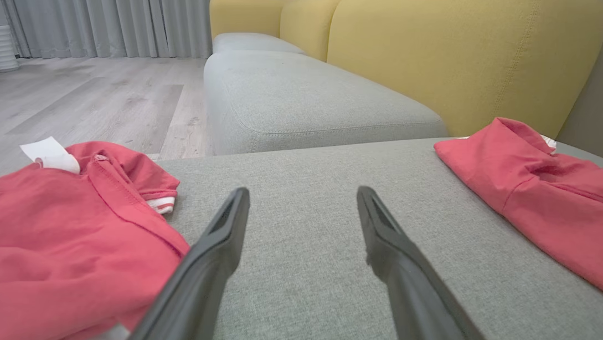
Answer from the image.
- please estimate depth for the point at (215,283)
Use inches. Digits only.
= 2.8
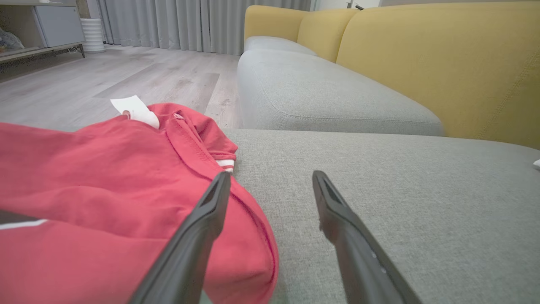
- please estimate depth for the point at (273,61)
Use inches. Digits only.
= 35.9
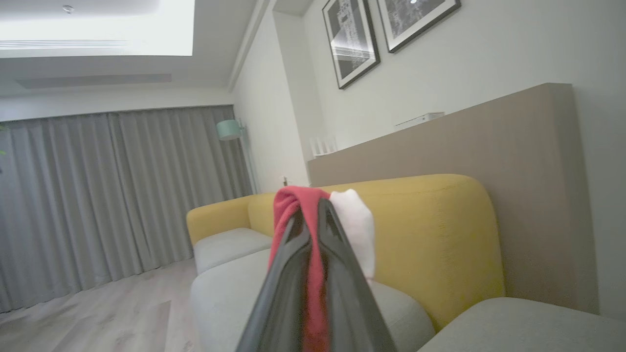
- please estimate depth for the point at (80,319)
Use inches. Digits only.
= 72.6
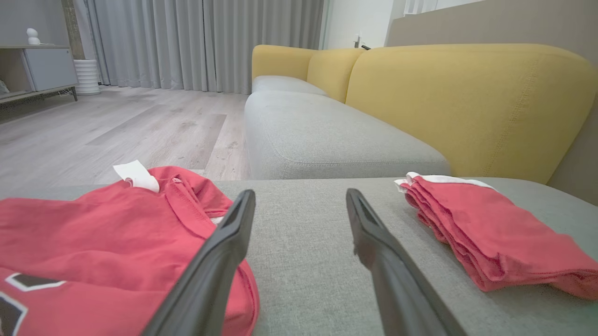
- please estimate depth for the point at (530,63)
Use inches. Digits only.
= 21.3
